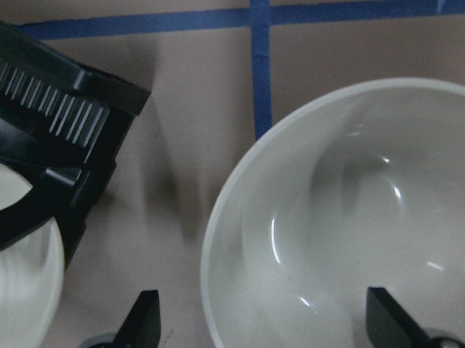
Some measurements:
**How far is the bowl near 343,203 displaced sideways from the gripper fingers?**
2.0 inches right.

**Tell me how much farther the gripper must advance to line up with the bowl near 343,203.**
1.6 inches.

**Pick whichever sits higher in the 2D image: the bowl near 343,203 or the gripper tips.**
The bowl near 343,203.

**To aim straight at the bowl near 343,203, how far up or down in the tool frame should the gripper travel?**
1.4 inches up.

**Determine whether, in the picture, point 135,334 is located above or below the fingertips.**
Below.

